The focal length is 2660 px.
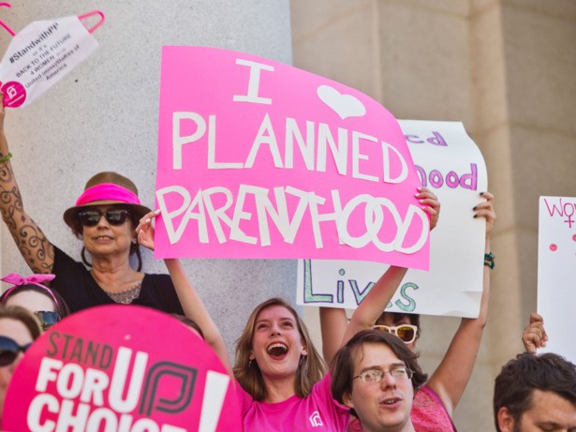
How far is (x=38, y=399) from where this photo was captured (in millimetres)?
7870

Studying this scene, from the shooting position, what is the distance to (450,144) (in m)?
13.4

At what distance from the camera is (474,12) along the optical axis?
21088 mm

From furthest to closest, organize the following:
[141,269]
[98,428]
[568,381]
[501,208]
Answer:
[501,208]
[141,269]
[568,381]
[98,428]

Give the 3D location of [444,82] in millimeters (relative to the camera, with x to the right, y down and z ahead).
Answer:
(1220, -1037, 20730)

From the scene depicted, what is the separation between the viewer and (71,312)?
11.6 m

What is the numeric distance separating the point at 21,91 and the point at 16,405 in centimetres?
408

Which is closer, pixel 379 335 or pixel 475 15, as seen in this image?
pixel 379 335

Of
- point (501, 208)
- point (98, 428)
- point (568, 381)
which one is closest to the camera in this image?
point (98, 428)

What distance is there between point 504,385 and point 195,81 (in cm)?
204

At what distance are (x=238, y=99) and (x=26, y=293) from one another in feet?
4.41

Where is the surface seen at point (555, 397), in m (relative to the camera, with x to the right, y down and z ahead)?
(1.00, 0.68, 9.89)

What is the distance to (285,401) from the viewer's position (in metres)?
11.2

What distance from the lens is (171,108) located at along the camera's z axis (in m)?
11.1

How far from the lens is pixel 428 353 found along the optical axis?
19.6 meters

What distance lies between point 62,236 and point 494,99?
835 cm

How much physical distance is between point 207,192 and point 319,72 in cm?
955

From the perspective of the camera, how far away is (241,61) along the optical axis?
11.5m

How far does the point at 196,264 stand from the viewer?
12690mm

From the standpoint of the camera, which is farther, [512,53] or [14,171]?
[512,53]

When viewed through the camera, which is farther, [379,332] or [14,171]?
[14,171]

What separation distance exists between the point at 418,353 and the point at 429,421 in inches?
12.9

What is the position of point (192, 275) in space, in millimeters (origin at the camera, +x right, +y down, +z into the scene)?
(-455, 285, 12658)
